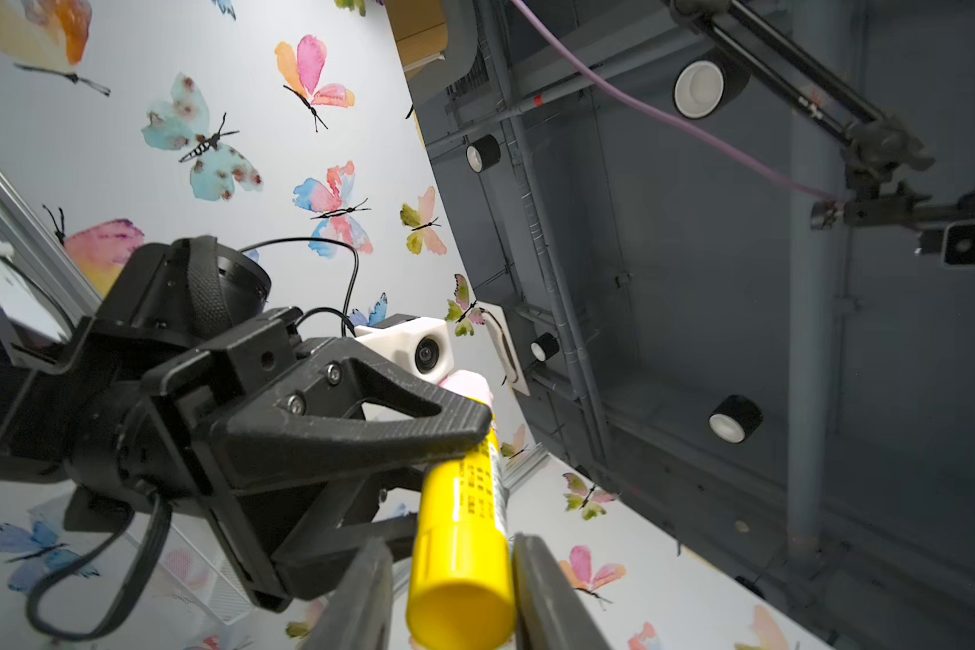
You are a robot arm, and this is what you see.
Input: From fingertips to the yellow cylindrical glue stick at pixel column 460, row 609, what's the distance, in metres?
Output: 0.016 m.
